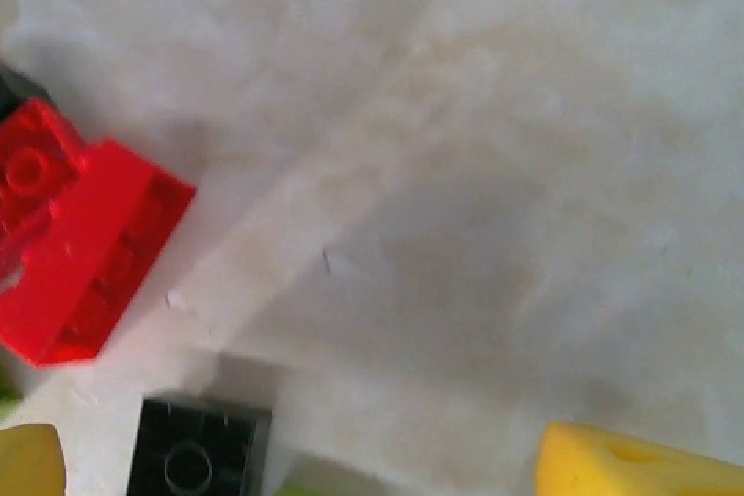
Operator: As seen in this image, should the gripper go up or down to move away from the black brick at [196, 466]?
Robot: up
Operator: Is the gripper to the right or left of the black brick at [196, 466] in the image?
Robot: right
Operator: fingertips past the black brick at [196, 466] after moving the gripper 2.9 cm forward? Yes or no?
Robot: no
